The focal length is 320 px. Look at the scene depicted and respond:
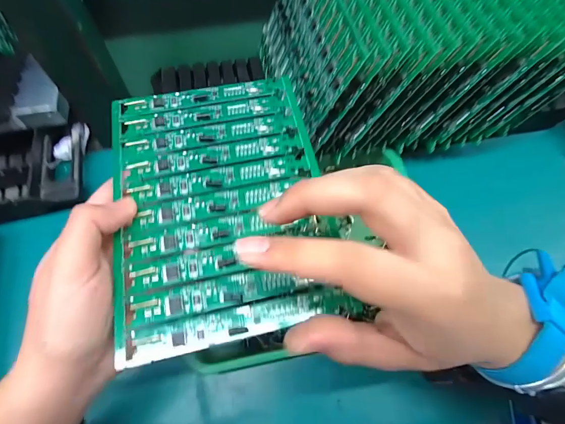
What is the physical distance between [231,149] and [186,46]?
34.7 cm

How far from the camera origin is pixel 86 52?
0.804 feet

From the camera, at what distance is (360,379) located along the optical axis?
0.843 feet

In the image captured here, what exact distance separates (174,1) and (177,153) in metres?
0.49

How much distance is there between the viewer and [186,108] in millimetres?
214

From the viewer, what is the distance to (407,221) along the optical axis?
0.12m

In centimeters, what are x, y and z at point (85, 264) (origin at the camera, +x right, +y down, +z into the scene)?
(-9.3, 2.5, 15.2)

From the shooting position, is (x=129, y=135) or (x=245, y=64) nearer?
(x=129, y=135)

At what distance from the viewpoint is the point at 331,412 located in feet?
0.82

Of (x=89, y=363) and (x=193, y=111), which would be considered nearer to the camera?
(x=89, y=363)

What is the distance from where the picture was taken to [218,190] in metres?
0.19

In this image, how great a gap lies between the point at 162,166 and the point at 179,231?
44 millimetres

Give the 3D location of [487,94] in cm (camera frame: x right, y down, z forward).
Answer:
(16.3, -9.3, 25.5)

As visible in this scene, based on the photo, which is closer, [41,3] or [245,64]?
[41,3]

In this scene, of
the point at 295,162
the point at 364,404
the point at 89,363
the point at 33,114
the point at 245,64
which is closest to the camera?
the point at 89,363

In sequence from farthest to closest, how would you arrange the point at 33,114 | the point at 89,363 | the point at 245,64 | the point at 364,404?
1. the point at 245,64
2. the point at 33,114
3. the point at 364,404
4. the point at 89,363

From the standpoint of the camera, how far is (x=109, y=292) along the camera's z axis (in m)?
0.16

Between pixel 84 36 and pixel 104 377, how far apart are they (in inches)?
9.17

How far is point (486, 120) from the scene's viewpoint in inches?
11.04

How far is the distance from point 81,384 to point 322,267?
13.7 cm

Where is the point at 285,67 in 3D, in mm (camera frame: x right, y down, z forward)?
(3, -135, 301)

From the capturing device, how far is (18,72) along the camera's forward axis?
303 mm

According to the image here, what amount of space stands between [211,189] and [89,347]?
9.8 cm
